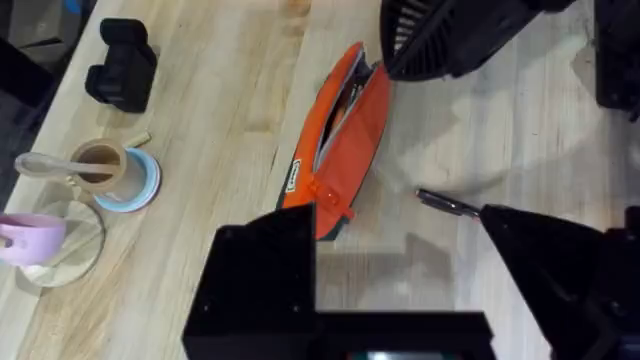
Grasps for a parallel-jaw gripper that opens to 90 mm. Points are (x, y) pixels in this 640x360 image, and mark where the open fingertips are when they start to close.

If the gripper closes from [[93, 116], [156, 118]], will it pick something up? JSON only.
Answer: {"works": false, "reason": "misses"}

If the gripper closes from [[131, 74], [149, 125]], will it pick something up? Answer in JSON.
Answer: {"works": false, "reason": "finger_hits_object"}

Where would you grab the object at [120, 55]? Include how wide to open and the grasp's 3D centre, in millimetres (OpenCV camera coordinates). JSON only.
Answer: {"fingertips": [[97, 53], [158, 51]], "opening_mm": 79, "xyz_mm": [-240, -167, 463]}

